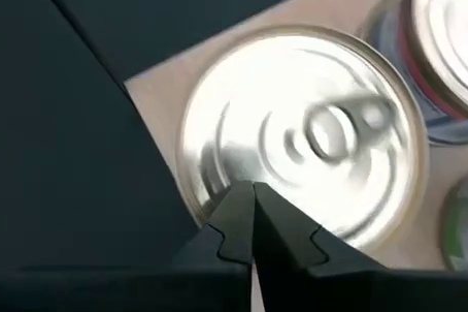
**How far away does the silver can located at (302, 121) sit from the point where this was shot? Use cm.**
Approximately 11.1 centimeters.

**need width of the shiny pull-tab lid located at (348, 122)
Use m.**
Approximately 0.019 meters.

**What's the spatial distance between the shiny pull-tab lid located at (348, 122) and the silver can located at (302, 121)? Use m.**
Approximately 0.016 meters.

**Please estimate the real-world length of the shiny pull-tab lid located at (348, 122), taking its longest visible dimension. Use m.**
Approximately 0.031 meters.

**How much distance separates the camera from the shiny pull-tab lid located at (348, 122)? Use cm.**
Approximately 11.2 centimeters.

